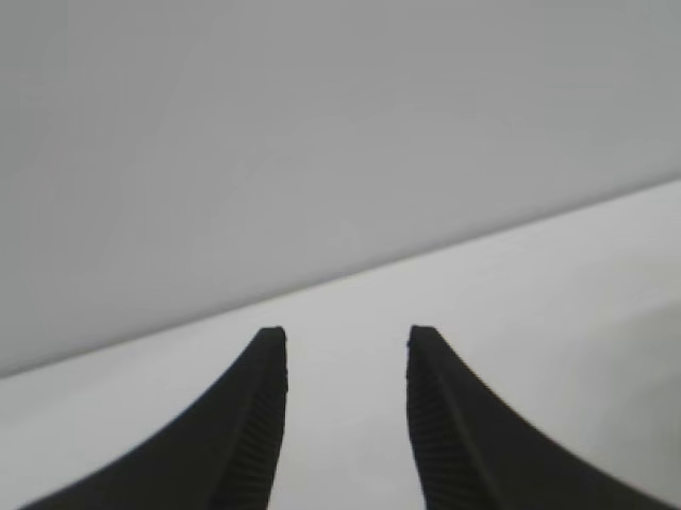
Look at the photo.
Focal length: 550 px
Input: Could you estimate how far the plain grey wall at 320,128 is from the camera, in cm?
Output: 40.2
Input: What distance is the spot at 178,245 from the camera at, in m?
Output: 0.421
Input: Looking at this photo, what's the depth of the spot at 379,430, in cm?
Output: 32.5
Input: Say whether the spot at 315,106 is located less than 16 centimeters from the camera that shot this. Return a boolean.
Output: False
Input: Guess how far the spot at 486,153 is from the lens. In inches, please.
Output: 17.9
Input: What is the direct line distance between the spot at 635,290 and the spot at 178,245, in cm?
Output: 33.5
